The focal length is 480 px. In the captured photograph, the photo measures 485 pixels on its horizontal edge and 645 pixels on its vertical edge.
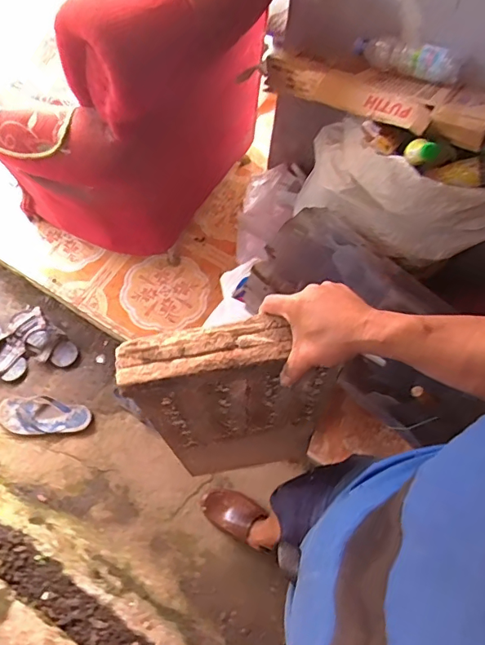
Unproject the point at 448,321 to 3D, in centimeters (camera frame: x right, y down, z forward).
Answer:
(21.0, -0.1, 49.4)

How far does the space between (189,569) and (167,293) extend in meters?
0.83

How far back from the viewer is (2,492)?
1343mm

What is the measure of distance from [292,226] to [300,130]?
0.49 m

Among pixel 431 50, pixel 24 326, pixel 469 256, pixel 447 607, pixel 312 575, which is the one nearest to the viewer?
pixel 447 607

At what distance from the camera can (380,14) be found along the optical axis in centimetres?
105.9

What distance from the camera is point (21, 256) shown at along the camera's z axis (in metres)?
1.59

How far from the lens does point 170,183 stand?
1.53 metres

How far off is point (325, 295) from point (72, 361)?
115.1cm

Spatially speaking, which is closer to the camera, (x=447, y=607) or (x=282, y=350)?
(x=447, y=607)

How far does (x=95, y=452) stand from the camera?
1.38 metres

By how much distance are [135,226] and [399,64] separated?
2.873 ft

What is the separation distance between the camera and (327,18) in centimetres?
116.3

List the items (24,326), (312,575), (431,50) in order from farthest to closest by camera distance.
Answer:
(24,326), (431,50), (312,575)

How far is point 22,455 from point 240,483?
65.5 cm

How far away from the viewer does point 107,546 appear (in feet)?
4.23

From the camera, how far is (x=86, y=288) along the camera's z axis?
1.58m

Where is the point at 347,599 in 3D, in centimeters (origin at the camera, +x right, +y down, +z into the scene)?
(7.7, 20.4, 35.1)

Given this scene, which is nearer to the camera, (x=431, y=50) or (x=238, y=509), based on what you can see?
(x=431, y=50)

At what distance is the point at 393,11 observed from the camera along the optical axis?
1.03 m

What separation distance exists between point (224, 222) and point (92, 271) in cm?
48.4

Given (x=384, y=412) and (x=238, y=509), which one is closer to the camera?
(x=384, y=412)

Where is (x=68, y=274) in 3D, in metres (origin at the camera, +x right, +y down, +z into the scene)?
(-0.578, -0.160, 1.582)
